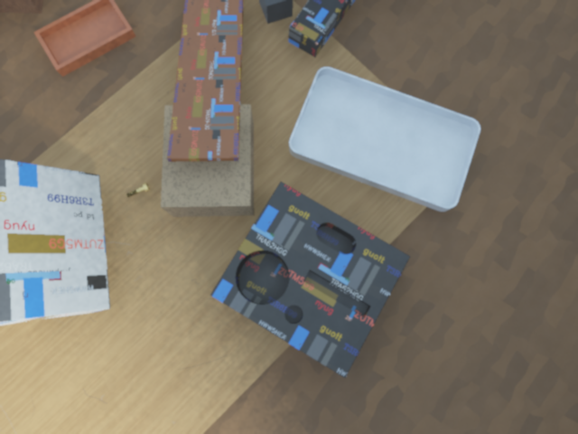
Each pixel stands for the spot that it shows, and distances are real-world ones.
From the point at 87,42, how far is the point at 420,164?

~34.3 cm

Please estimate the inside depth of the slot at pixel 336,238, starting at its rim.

~1.8 cm

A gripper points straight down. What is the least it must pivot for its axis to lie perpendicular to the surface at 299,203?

~0°

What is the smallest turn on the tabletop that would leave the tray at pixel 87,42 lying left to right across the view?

~33°

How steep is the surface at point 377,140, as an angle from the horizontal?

~0°

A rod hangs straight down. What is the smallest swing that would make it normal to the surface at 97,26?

~0°

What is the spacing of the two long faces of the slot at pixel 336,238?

~1.8 cm

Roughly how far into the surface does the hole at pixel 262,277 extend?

~3.1 cm

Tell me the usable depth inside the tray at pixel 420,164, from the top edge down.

~1.2 cm

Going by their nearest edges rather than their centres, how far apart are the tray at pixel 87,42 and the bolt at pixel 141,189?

~13.9 cm

